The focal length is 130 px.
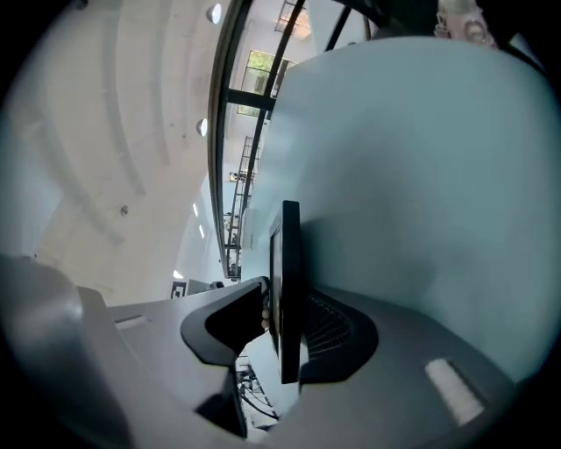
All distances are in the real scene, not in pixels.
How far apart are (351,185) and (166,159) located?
15.434 ft

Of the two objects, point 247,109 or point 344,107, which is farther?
point 247,109

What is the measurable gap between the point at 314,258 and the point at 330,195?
0.054m

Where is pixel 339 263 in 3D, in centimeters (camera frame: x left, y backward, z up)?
(-3.9, -8.0, -3.0)

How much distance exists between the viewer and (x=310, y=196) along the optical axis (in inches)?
4.94

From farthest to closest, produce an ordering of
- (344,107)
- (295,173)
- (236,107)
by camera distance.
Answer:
(236,107), (295,173), (344,107)

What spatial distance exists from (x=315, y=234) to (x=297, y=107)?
20.8 cm

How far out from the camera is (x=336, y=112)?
91mm

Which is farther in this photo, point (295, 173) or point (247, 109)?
point (247, 109)

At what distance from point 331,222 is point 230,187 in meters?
5.377

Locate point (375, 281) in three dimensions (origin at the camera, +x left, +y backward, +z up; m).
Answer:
(-0.047, -0.054, -0.031)

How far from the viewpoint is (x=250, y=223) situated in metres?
0.510

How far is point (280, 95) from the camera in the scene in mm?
334

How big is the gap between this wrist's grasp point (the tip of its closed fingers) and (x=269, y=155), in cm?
35.6

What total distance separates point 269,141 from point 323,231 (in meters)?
0.400

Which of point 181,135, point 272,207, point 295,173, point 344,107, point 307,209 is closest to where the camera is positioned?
point 344,107

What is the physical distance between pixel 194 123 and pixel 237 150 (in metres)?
2.056

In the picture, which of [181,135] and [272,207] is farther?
[181,135]

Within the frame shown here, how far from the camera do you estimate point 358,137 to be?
71 mm

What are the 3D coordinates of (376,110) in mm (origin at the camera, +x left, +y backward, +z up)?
(-57, -55, 64)

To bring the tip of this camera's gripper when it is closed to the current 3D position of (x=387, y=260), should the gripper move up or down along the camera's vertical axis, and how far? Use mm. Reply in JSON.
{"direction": "up", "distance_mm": 33}

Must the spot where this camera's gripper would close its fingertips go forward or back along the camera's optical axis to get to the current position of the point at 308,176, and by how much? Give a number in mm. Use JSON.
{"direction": "forward", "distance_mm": 27}

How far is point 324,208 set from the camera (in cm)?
10.3

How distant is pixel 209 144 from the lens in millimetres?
551

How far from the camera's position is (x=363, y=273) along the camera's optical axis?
0.062 metres

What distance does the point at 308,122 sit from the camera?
0.455ft

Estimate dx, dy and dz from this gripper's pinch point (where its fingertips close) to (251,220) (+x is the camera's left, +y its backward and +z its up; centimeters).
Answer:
(10.9, -40.6, 4.5)
